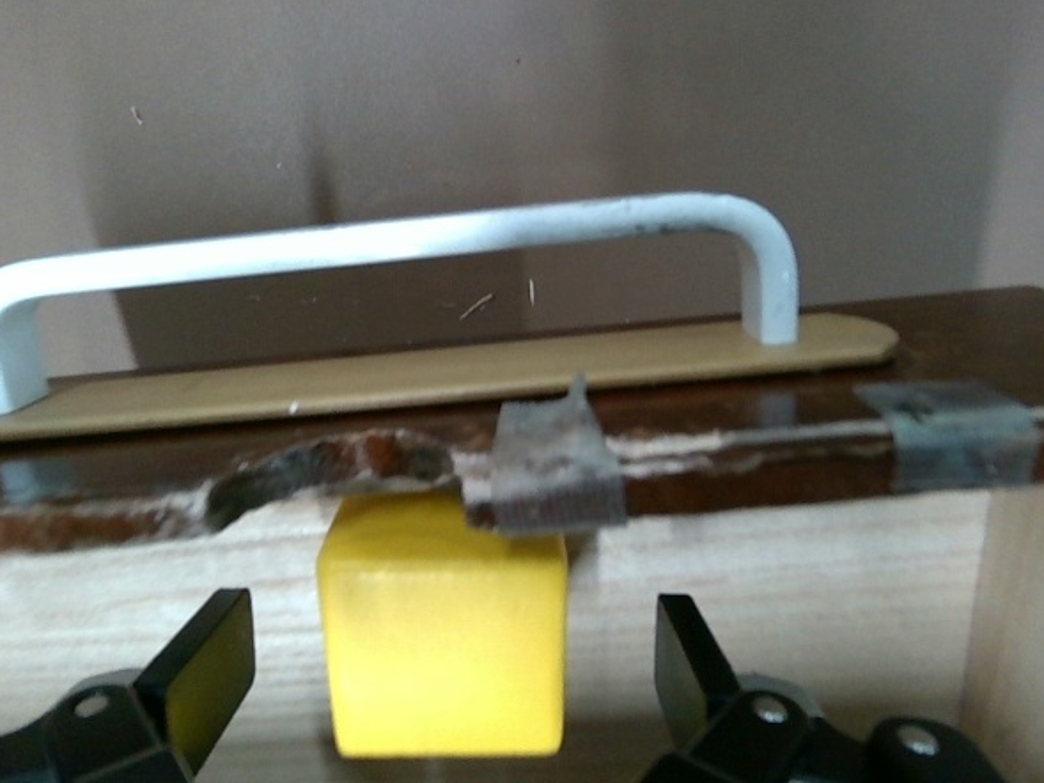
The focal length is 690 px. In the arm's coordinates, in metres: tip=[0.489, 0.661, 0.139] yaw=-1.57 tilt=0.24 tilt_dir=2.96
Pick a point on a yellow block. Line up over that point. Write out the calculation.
Yellow block: pixel (440, 613)
Where the gripper would land: (460, 610)
Error right in the image ≈ -0.002 m
Error up in the image ≈ 0.019 m
Image right, in the arm's axes = (cos(yaw), sin(yaw)) = (cos(-1.57), sin(-1.57)) = (0.001, -1.000)
Image up, in the arm's axes = (-sin(yaw), cos(yaw)) = (1.000, 0.001)
Move = error right × image right + error up × image up = -0.002 × (0.001, -1.000) + 0.019 × (1.000, 0.001) = (0.019, 0.002) m
Goal = tip + move = (0.489, 0.661) + (0.019, 0.002) = (0.508, 0.663) m
Distance to move = √(0.019² + 0.002²) = 0.019 m
Already lined up (within 0.02 m)? 0.019 < 0.02, so yes
